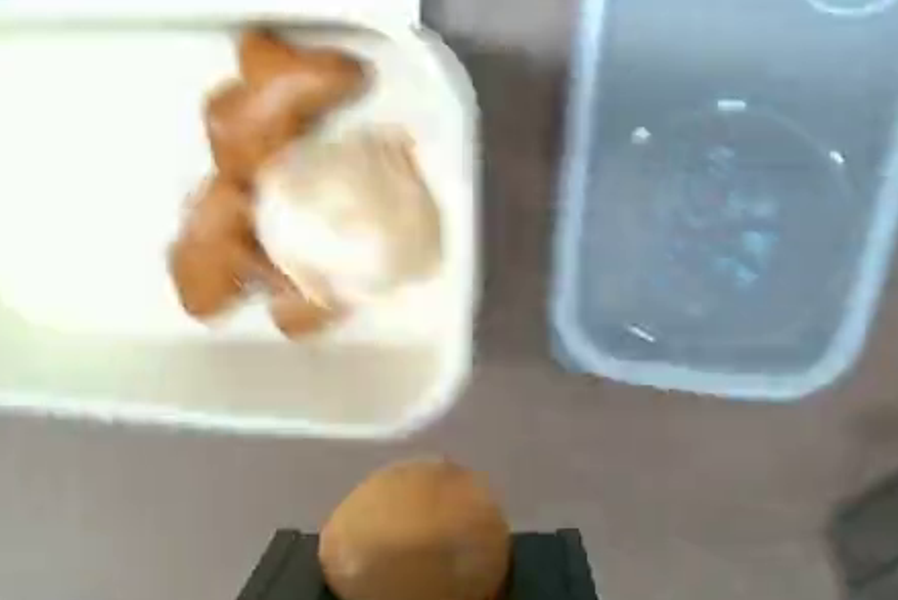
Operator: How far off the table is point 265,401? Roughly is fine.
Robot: approx. 9cm
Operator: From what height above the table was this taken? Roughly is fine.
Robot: approx. 28cm
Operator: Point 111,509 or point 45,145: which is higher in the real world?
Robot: point 45,145
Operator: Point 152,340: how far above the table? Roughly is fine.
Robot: approx. 6cm
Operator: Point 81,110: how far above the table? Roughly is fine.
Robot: approx. 4cm
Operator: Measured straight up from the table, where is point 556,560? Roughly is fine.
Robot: approx. 18cm
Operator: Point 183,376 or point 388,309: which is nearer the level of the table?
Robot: point 388,309
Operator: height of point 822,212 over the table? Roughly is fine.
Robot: approx. 0cm
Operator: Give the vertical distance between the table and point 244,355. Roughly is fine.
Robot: approx. 6cm
